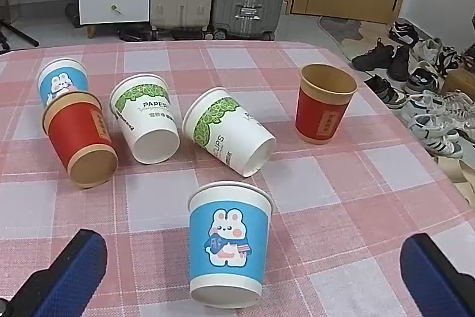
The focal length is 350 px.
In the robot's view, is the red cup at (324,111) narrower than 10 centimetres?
yes
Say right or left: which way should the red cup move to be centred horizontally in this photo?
left
